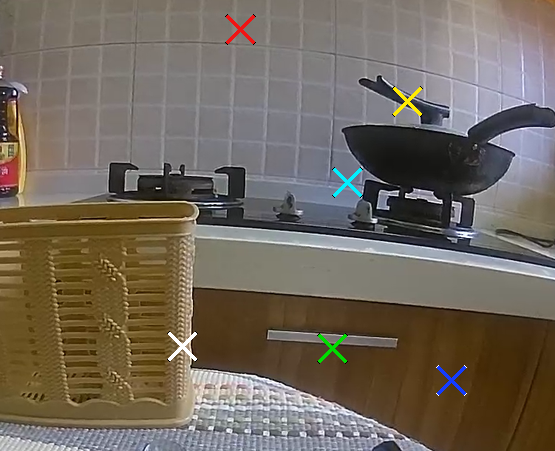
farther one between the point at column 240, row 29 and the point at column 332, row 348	point at column 240, row 29
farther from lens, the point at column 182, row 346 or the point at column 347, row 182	point at column 347, row 182
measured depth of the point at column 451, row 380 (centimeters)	49
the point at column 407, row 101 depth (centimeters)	74
